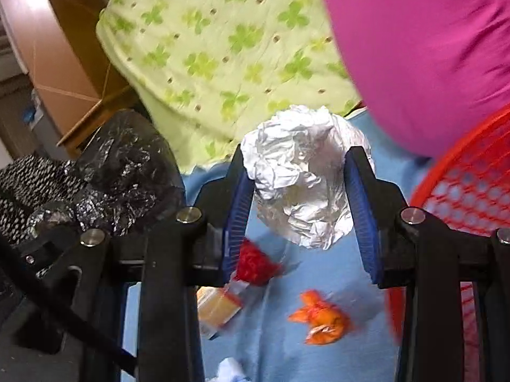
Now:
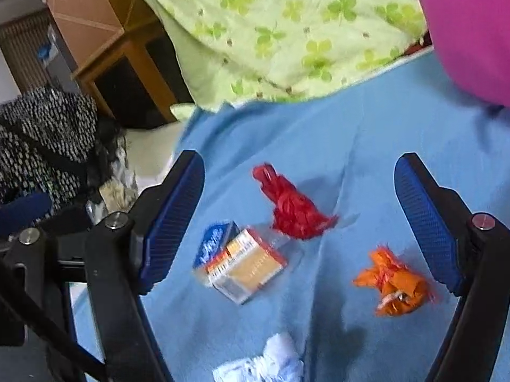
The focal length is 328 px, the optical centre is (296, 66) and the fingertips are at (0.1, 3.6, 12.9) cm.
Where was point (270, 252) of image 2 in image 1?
[231, 297]
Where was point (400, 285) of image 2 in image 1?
[323, 320]
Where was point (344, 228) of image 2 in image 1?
[287, 275]
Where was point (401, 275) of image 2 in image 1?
[324, 312]
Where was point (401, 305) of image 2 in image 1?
[324, 336]
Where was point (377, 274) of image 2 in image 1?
[307, 312]
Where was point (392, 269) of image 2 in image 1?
[318, 308]
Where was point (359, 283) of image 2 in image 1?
[293, 319]
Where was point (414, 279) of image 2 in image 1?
[334, 315]
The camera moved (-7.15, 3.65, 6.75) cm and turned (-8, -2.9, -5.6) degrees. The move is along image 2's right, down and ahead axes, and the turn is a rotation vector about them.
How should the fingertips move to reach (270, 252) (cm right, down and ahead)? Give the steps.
Match in image 1: (231, 297)
Lens distortion: too large to triangulate
Depth ≈ 32.6 cm
Right of the camera ≈ -2.9 cm
Down from the camera ≈ 20.9 cm
Offset = (right, down, depth) − fingertips = (-2.9, 20.9, 32.6) − (0.1, 3.6, 12.9) = (-3.0, 17.3, 19.7) cm
Between the fingers? no
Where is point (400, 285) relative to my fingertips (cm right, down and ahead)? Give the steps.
Match in image 1: (323, 320)
Lens distortion: too large to triangulate
Depth ≈ 22.0 cm
Right of the camera ≈ 8.7 cm
Down from the camera ≈ 18.4 cm
Offset = (right, down, depth) − fingertips = (8.7, 18.4, 22.0) − (0.1, 3.6, 12.9) = (8.6, 14.8, 9.1) cm
Between the fingers? no
